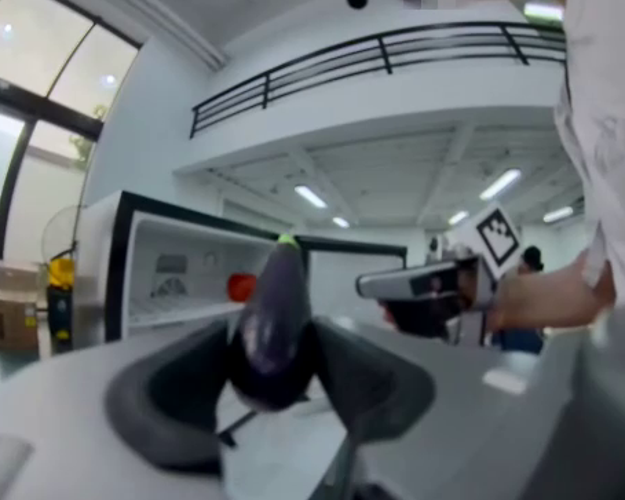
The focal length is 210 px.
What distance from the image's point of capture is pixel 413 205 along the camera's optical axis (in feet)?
15.511

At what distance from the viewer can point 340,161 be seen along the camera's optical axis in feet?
9.653

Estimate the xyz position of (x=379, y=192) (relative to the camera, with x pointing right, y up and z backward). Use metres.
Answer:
(1.349, 1.112, -4.029)

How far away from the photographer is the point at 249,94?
92.47 inches

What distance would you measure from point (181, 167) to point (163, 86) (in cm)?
150.8

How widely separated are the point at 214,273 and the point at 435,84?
2.177 meters

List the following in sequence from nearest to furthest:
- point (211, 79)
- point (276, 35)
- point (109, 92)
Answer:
point (109, 92), point (276, 35), point (211, 79)

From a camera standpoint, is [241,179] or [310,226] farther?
[310,226]

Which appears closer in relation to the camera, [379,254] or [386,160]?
[379,254]

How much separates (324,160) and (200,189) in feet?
7.185

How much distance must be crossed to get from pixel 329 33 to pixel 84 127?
3714 mm

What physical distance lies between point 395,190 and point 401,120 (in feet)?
8.051

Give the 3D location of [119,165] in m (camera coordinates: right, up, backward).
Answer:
(-2.556, 1.068, -1.873)

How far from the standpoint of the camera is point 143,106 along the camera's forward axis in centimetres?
198.0

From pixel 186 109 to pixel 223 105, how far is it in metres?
0.809

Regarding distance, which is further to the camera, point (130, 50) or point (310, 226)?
point (310, 226)

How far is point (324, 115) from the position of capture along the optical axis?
5.792 ft

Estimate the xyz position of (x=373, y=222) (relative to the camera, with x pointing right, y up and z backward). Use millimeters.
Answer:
(1788, 768, -6037)

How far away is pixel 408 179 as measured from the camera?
3.398 m

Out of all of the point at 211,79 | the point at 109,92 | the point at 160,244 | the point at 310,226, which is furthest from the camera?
the point at 310,226

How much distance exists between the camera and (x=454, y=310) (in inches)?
8.58

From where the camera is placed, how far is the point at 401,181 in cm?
348.7

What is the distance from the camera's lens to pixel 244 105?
238.9cm
